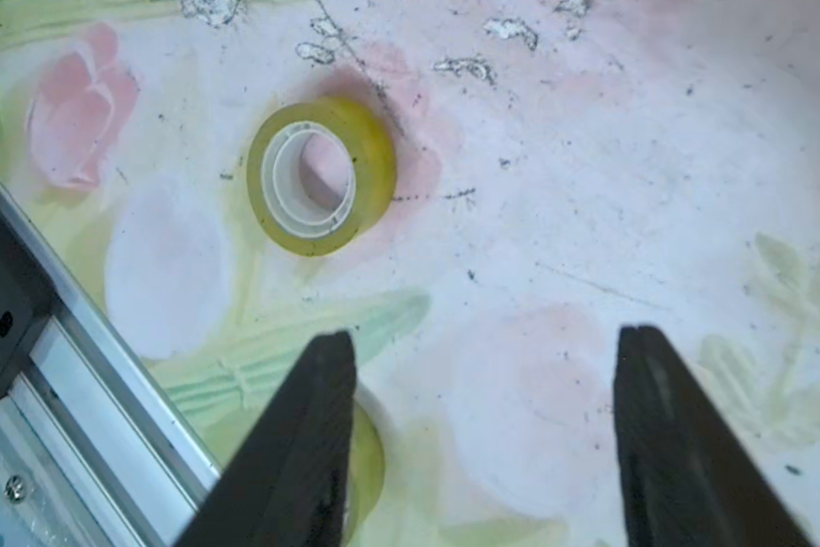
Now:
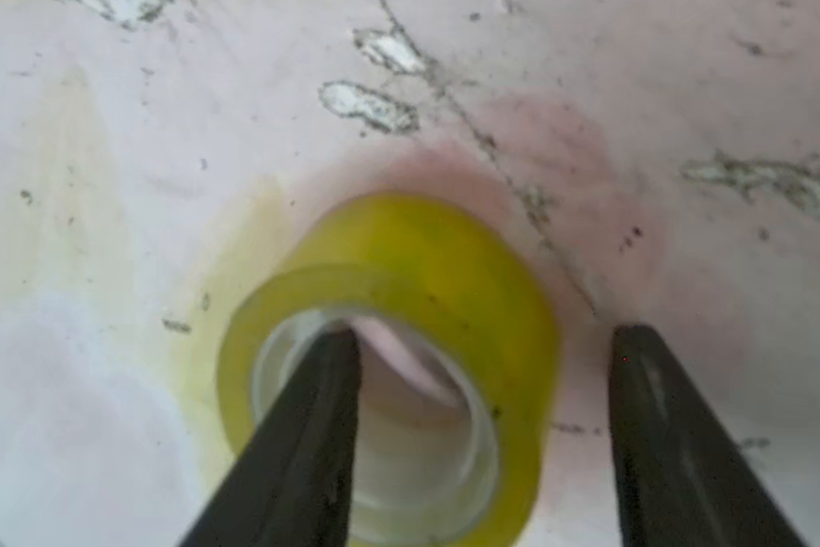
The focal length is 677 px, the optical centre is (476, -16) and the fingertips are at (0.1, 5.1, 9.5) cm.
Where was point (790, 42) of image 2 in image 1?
[466, 8]
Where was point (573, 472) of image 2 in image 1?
[399, 222]
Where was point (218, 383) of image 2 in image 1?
[242, 204]
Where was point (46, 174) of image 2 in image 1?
[172, 104]
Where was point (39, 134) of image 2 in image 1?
[171, 84]
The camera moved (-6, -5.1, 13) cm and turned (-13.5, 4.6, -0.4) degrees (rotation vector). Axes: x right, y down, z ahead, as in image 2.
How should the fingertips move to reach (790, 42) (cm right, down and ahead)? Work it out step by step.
Match in image 1: (466, 8)
Lens distortion: small
Without the rotation = (466, 8) rotated by (13.5, -4.6, 0.4) degrees = (411, -154)
Shift in x = 411 − 790 = -379 px
Pixels from centre = 411 − 476 = -65 px
Depth = (focal length × move right − pixels from centre × move ahead) ÷ shift = (677 × (-6) − (-65) × 13) ÷ (-379) = (-4062 − (-845)) ÷ (-379) = -3217 ÷ (-379) = 8.5 cm
Right of the camera = (x − centre x) × depth ÷ focal length = (790 − 476) × 8.5 ÷ 677 = 3.9 cm
Down from the camera = (y − centre y) × depth ÷ focal length = (42 − (-16)) × 8.5 ÷ 677 = 0.7 cm
Offset = (right, down, depth) − fingertips = (3.9, 0.7, 8.5) − (0.1, 5.1, 9.5) = (3.8, -4.4, -1.0) cm
Between the fingers? no
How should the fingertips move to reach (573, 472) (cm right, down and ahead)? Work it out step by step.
Match in image 1: (399, 222)
Lens distortion: small
Without the rotation = (399, 222) rotated by (13.5, -4.6, 0.4) degrees = (348, 55)
Shift in y = 55 − 472 = -417 px
Pixels from centre = 55 − (-16) = 71 px
Depth = (focal length × move down − pixels from centre × move ahead) ÷ shift = (677 × (-5.1) − 71 × 13) ÷ (-417) = (-3452.7 − 923) ÷ (-417) = -4375.7 ÷ (-417) = 10.5 cm
Right of the camera ≈ 1.5 cm
Down from the camera ≈ 7.1 cm
Offset = (right, down, depth) − fingertips = (1.5, 7.1, 10.5) − (0.1, 5.1, 9.5) = (1.4, 2.0, 1.0) cm
Between the fingers? no
